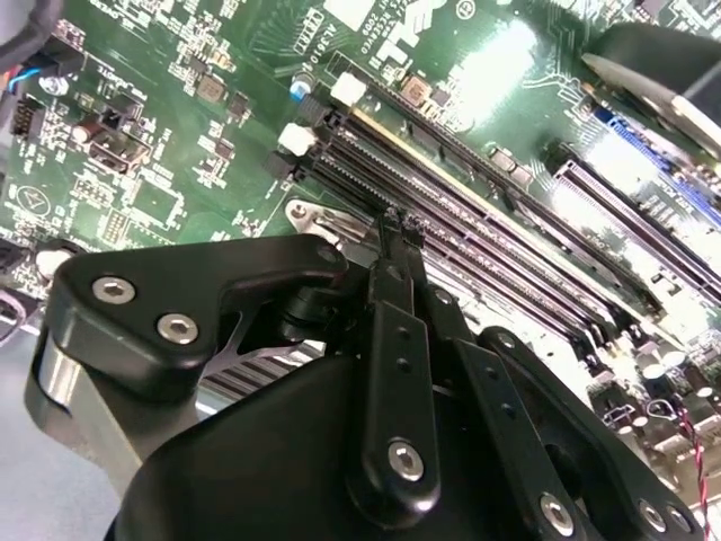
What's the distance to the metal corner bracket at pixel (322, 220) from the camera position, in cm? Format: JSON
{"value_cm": 16.1}

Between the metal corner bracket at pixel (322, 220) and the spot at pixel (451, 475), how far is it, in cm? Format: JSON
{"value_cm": 10.6}

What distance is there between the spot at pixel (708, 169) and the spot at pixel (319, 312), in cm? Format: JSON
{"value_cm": 8.3}

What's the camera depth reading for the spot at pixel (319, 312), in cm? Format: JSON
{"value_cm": 10.8}

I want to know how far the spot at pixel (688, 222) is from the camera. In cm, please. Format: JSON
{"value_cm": 15.6}

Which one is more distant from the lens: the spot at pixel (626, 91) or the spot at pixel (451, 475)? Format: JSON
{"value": "spot at pixel (626, 91)"}

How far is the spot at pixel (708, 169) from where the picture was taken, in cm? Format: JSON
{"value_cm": 7.8}

